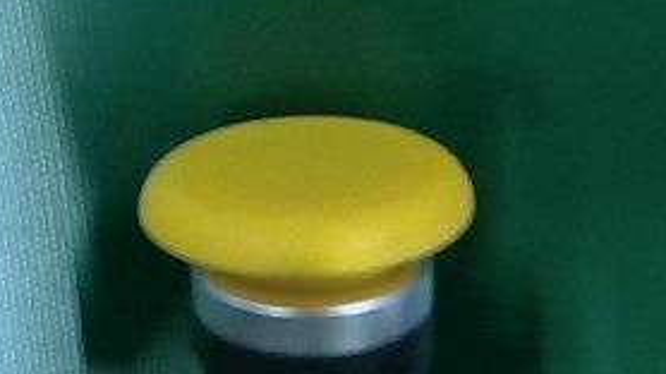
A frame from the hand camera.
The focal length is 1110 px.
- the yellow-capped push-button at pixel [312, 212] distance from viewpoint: 129 millimeters
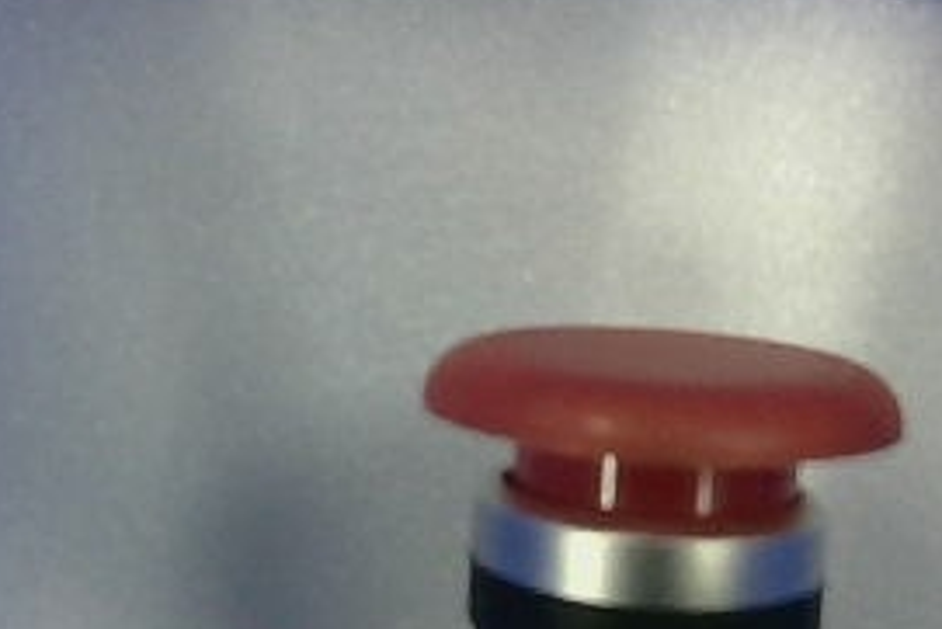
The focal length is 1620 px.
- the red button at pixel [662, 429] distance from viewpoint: 129 millimeters
